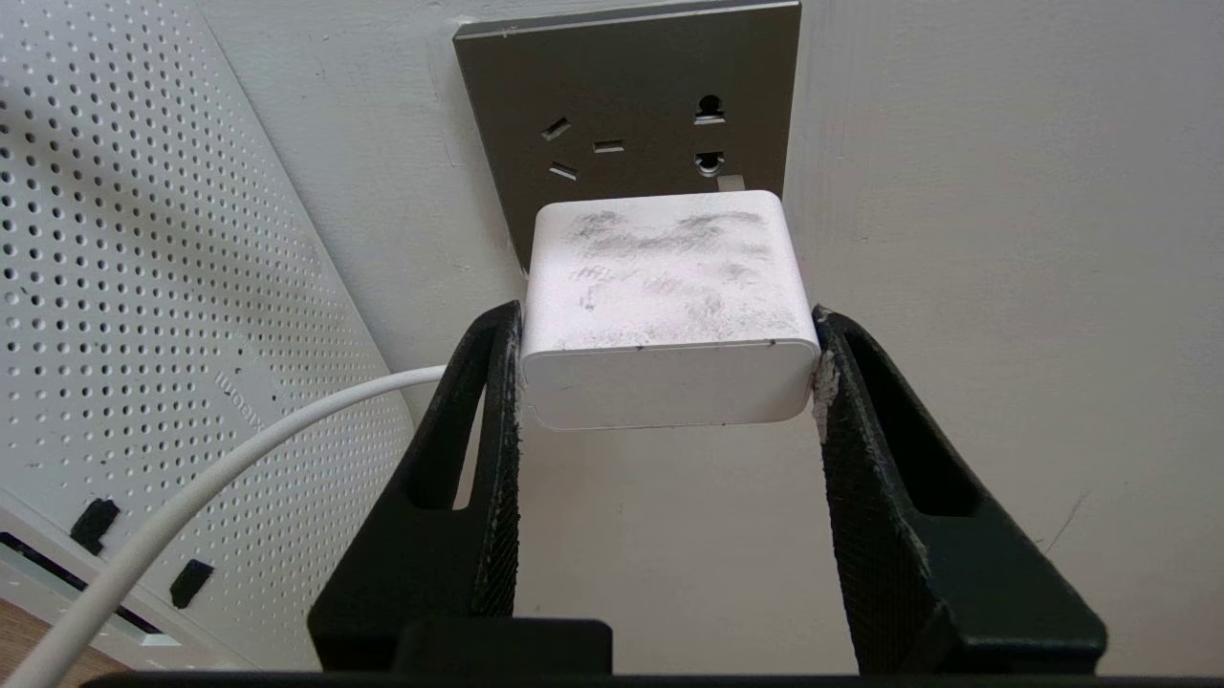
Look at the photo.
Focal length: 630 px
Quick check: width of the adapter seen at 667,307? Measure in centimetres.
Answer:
5.4 centimeters
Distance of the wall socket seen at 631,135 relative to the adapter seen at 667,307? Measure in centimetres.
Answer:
7.5 centimeters
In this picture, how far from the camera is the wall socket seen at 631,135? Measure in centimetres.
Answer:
17.4 centimeters
